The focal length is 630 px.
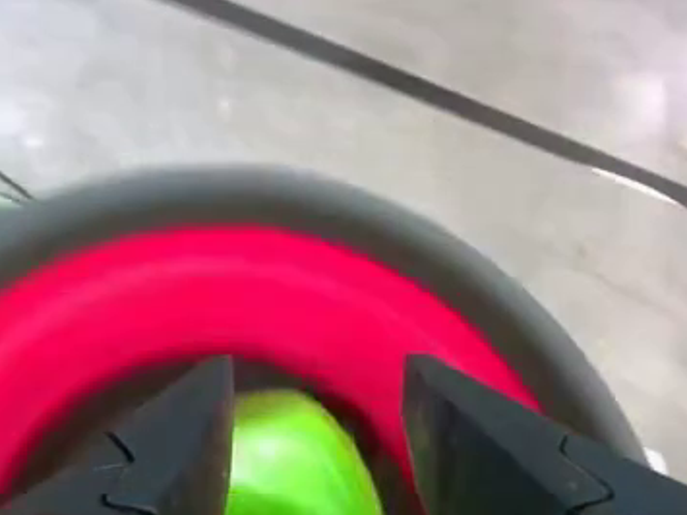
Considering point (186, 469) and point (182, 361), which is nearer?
point (186, 469)

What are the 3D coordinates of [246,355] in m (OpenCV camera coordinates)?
(-0.031, 0.031, 0.198)

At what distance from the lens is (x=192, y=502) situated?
7.3 cm

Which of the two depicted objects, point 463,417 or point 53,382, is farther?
point 53,382

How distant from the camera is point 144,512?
0.188 ft

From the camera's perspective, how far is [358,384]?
7.82 inches

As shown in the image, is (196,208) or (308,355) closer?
(196,208)

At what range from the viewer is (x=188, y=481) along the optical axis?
70mm

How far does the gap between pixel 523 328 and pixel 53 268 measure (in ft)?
0.397

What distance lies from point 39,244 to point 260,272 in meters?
0.062

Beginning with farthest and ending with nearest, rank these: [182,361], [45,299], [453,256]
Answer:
[182,361]
[453,256]
[45,299]

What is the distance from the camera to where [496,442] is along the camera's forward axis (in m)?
0.074

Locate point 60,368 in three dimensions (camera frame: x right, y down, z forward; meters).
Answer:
(-0.078, 0.031, 0.166)

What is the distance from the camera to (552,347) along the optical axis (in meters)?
0.170

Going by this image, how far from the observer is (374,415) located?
0.655 ft

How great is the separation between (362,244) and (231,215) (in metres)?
0.037

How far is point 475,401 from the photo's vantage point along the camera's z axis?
0.283 ft

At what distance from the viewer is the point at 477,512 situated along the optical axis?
0.259 ft

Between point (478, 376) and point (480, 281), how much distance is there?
2.9cm

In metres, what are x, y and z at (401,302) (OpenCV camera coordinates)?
(0.016, 0.013, 0.185)

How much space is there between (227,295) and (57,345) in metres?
0.050

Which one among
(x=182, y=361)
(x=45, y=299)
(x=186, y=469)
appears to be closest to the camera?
(x=186, y=469)

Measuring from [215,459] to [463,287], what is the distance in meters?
0.105
